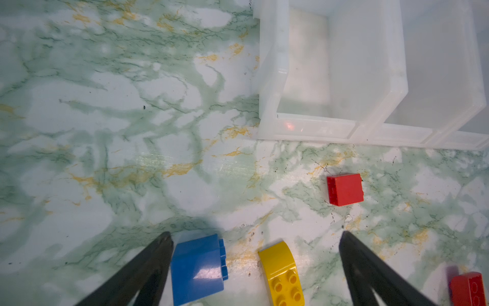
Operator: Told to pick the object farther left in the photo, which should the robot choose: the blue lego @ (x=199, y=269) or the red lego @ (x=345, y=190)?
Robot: The blue lego.
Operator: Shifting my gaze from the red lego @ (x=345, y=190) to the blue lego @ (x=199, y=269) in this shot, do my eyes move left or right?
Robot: Left.
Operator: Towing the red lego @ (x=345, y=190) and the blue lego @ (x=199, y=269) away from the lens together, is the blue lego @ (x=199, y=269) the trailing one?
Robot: Yes.
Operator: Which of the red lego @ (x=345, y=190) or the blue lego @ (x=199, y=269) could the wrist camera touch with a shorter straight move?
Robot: The blue lego.
